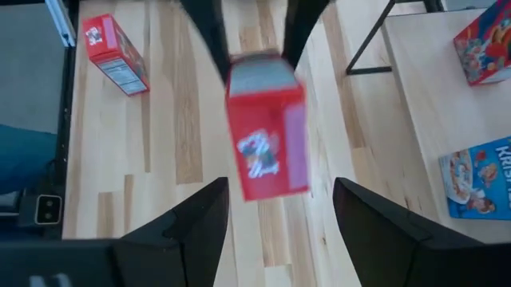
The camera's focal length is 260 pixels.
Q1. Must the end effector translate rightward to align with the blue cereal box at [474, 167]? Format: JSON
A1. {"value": true}

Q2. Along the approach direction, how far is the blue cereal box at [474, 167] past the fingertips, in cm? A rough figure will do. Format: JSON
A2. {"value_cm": 14}

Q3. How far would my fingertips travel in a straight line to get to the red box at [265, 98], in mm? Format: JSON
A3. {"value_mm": 45}

